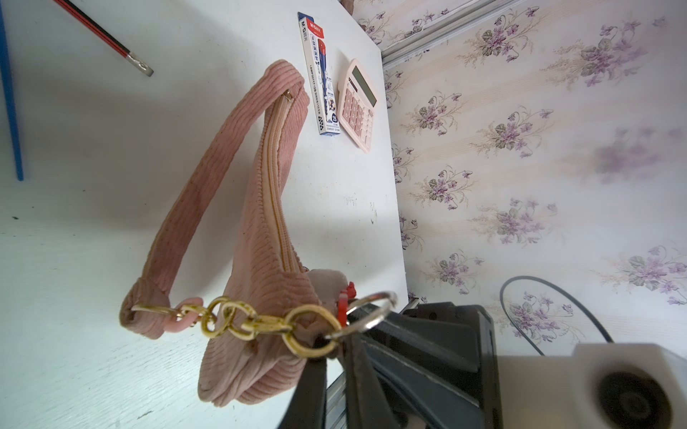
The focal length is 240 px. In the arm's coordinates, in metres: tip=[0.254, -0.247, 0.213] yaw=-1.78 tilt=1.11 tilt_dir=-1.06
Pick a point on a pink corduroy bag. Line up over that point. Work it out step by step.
Pink corduroy bag: at (273, 279)
Spot straight below the gripper: (143, 297)
Gap right in the picture ≈ -0.007 m, after correcting for the viewing angle (in raw pixels, the point is right of the landing spot)
Gap up in the picture ≈ 0.024 m
Picture right, in the arm's axes = (cos(yaw), sin(yaw)) = (cos(-1.78), sin(-1.78)) = (-0.208, -0.978)
Picture up, in the arm's axes = (-sin(yaw), cos(yaw)) = (0.978, -0.208)
Move = gap right * picture right + gap up * picture up = -0.007 * (-0.208, -0.978) + 0.024 * (0.978, -0.208) = (0.025, 0.002) m
Target = tip + move = (0.254, -0.247) + (0.025, 0.002) = (0.279, -0.245) m
Length of the move = sqrt(0.025^2 + 0.002^2) = 0.025 m
Lined up before the move (within 0.02 m)? 0.025 >= 0.02, so no
